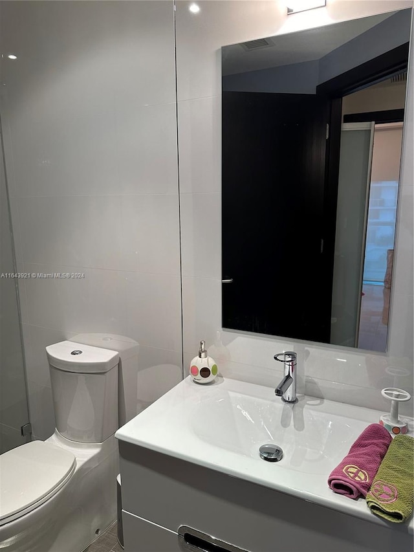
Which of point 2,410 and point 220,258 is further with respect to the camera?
point 2,410

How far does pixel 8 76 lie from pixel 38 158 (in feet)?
1.13

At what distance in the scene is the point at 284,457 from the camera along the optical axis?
1.13 metres

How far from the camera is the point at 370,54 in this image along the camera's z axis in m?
1.12

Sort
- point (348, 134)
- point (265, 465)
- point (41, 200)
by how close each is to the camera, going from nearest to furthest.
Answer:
point (265, 465)
point (348, 134)
point (41, 200)

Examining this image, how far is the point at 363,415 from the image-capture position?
120cm

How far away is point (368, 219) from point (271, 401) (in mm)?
644

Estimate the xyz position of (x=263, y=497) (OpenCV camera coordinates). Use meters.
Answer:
(0.13, 0.53, 0.94)

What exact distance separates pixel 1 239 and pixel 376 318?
154 centimetres

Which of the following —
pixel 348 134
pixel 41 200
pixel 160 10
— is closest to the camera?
pixel 348 134

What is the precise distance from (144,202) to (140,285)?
1.08 feet

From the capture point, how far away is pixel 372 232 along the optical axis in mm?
1169

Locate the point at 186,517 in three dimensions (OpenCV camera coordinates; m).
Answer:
(-0.05, 0.65, 1.06)

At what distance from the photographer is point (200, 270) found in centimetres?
147

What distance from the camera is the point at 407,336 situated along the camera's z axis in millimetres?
1153

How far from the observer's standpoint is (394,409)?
1.09 m

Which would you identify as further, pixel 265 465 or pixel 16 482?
pixel 16 482

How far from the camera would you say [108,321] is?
168 cm

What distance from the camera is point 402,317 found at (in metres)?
1.15

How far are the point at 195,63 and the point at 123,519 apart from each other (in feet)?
4.87

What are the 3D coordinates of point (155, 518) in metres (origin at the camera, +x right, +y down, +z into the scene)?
(-0.14, 0.68, 1.12)

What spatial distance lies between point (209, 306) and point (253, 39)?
2.97 feet
